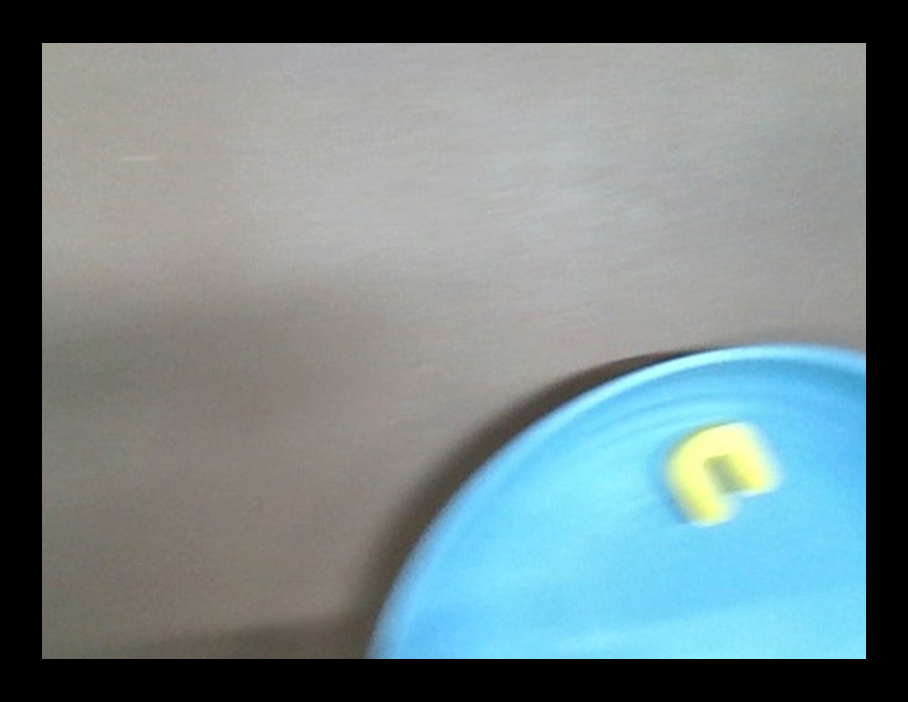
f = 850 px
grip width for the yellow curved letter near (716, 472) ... 3 centimeters
